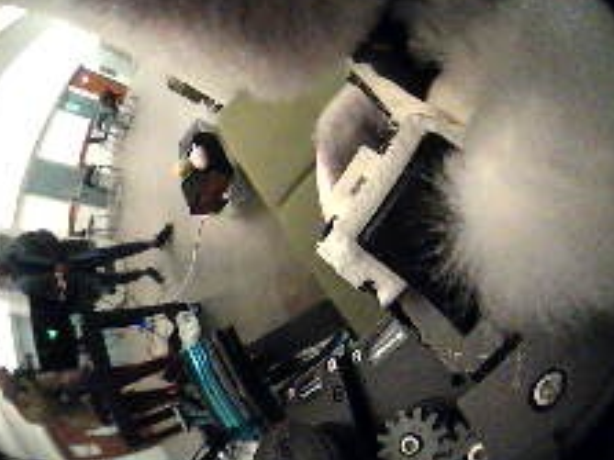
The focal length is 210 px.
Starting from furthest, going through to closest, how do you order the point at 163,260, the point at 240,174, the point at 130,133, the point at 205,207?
1. the point at 130,133
2. the point at 163,260
3. the point at 240,174
4. the point at 205,207

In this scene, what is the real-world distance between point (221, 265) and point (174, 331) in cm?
56.2

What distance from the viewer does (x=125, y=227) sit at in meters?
2.663

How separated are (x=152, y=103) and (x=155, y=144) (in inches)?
56.92

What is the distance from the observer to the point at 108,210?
3.408 meters

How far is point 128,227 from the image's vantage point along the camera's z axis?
2585mm

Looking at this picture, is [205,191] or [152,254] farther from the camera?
[152,254]

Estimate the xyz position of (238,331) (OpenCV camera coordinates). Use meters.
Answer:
(-0.441, 0.691, 1.281)

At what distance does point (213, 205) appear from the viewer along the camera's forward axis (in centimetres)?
116.4

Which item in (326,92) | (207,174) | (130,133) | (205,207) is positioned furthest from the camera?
(130,133)

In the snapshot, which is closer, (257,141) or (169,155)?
(257,141)

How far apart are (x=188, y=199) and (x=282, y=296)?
817 millimetres

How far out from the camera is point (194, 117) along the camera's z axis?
188.0 cm

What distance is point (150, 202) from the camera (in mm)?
2183

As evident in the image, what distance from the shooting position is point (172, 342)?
1.116 meters

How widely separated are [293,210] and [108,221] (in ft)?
15.973

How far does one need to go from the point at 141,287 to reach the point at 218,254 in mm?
1674

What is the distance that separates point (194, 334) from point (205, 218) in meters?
0.857

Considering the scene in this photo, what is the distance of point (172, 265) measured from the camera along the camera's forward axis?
5.687ft

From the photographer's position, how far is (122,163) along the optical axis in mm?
3284

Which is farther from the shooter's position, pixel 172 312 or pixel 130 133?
pixel 130 133

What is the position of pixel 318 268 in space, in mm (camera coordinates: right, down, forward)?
(30, 105, 565)

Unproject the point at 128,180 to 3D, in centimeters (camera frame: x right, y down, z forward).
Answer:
(-323.8, -81.2, 287.3)
